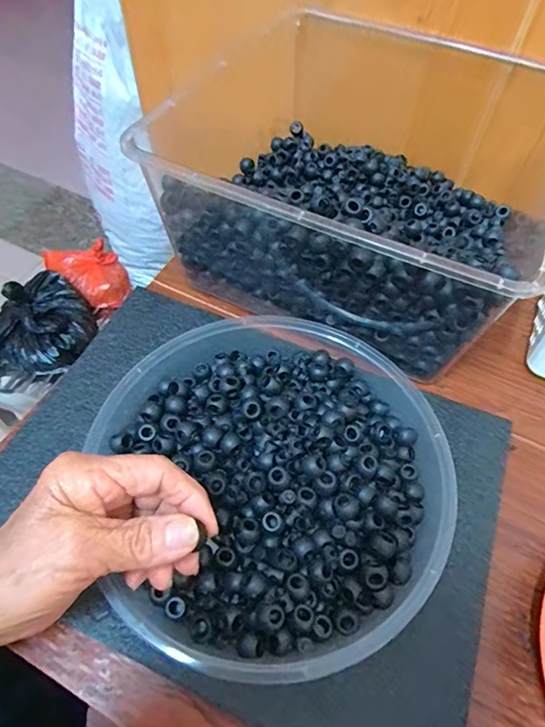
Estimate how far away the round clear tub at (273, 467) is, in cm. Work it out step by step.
Edges: (83, 450), (451, 450)
Actual size ~ 25.0 cm
Size in the image = 451 - 83 = 368 px
Focal length ~ 460 px
Depth = focal length * actual size / size in the image = 460 * 25.0 / 368 = 31.2 cm
